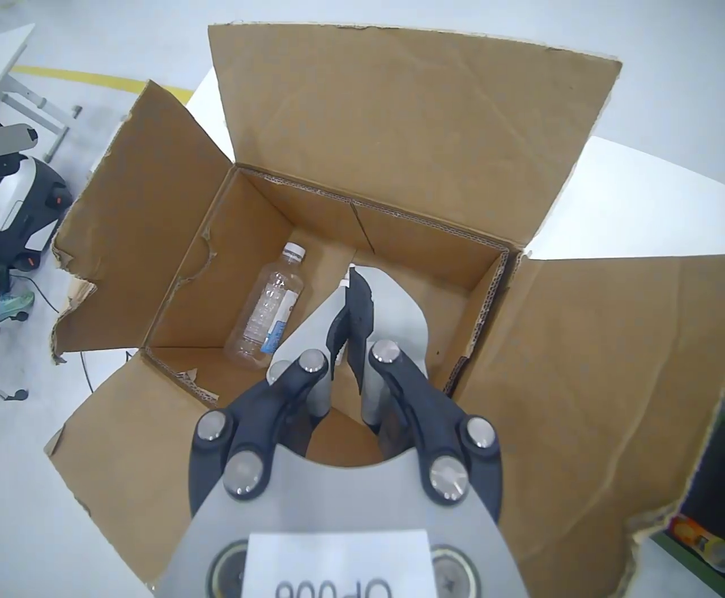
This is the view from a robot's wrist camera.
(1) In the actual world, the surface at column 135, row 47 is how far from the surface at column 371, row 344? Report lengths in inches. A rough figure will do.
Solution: 115 inches
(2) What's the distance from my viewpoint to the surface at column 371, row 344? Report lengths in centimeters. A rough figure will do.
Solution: 10 centimeters
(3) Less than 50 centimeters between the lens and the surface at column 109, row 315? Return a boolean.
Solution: true
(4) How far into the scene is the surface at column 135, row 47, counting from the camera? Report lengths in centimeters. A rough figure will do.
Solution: 180 centimeters
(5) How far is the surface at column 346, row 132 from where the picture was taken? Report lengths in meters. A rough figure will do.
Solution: 0.22 meters
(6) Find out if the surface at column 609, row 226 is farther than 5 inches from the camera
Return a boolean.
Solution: true
